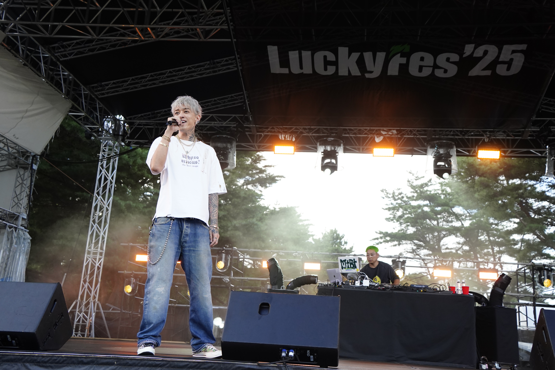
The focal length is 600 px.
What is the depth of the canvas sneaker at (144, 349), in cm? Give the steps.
Edges: (137, 350), (155, 350)
Actual size parallel to the image plane ~ 11.3 cm
Apparent size = 155 - 137 = 18 px
Distance from the camera = focal length * actual size / apparent size = 600 * 11.3 / 18 = 376.7 cm
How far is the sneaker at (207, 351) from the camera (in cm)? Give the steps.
Edges: (192, 352), (222, 355)
Actual size parallel to the image plane ~ 18.8 cm
Apparent size = sqrt((222 - 192)**2 + (355 - 352)**2) = 30 px
Distance from the camera = focal length * actual size / apparent size = 600 * 18.8 / 30 = 376.0 cm
